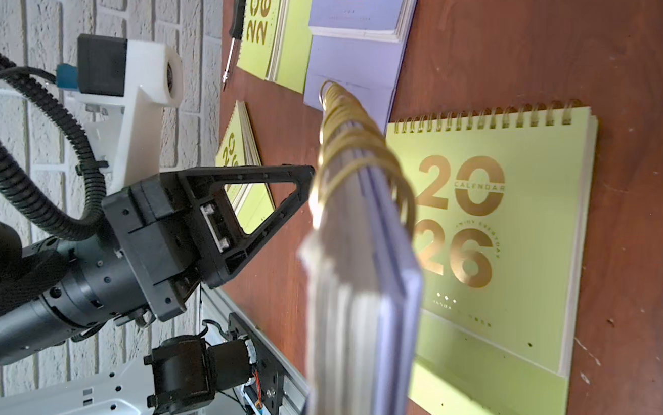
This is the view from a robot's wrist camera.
Input: Any idea how far point <578, 179> is from point <195, 257>? I need it in centimeters. Just the number.
Output: 22.1
Input: Any idea how far point <631, 229> is from point <162, 35>? I need it in centimeters. Just the number.
Output: 80.0
Input: Any idea how far point <478, 236> is from point <434, 378>? I need it in centimeters. Just the number.
Output: 10.9
Input: How much distance separates the camera from point <631, 229>? I need it in centimeters. Just the number.
Output: 15.8
Input: Which of point <434, 378> and point <162, 35> is the camera farther from?
Output: point <162, 35>
Input: What's the range from the camera to point <478, 236>? I need it in centimeters. Just the number.
Output: 22.4
